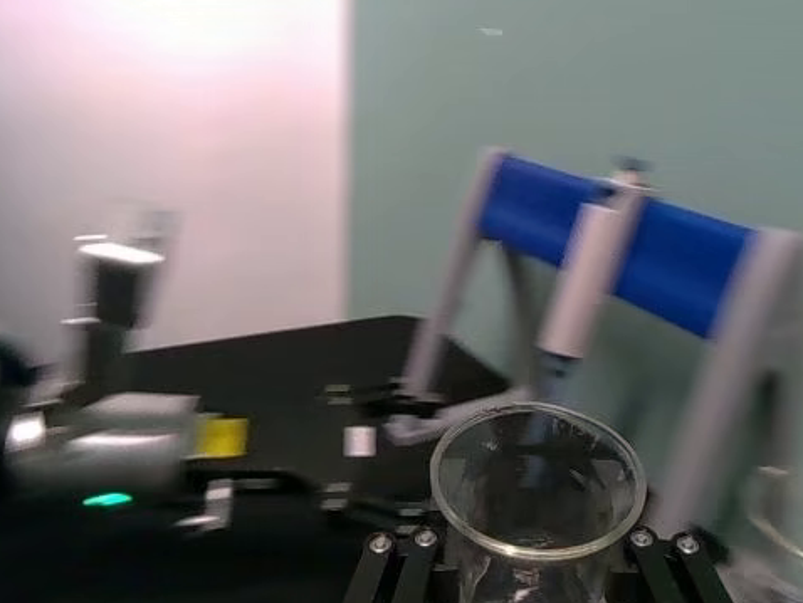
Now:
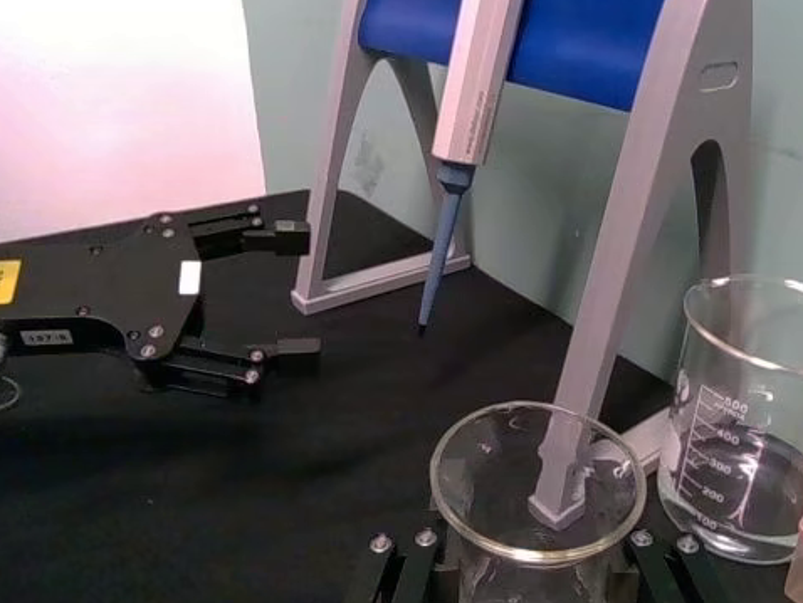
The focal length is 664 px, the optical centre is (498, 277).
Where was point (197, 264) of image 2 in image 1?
[362, 430]
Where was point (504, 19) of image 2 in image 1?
[615, 252]
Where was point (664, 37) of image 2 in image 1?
[745, 296]
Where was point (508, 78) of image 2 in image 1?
[611, 292]
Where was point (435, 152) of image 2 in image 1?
[550, 345]
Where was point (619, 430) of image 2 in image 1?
hidden
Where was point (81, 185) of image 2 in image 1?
[185, 292]
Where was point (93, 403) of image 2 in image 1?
[233, 518]
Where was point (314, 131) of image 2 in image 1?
[399, 265]
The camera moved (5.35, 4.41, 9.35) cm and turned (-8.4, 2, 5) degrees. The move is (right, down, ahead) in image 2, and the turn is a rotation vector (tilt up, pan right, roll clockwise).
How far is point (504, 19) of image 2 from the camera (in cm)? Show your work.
Match in image 1: (615, 252)
Lens distortion: small
Without the rotation = (615, 252) rotated by (8.4, -2, -5) degrees = (586, 144)
Disparity in y = 144 - 19 = 125 px
Pixels from centre = 144 - 277 = -133 px
Depth = (focal length * move down - pixels from centre * move ahead) / disparity = (664 * 4.41 - (-133) * 9.35) / 125 = (2928.24 - (-1243.55)) / 125 = 4171.79 / 125 = 33.4 cm
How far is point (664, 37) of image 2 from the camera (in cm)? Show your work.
Match in image 1: (745, 296)
Lens distortion: small
Without the rotation = (745, 296) rotated by (8.4, -2, -5) degrees = (717, 178)
Disparity in y = 178 - 37 = 141 px
Pixels from centre = 178 - 277 = -99 px
Depth = (focal length * move down - pixels from centre * move ahead) / disparity = (664 * 4.41 - (-99) * 9.35) / 141 = (2928.24 - (-925.65)) / 141 = 3853.89 / 141 = 27.3 cm
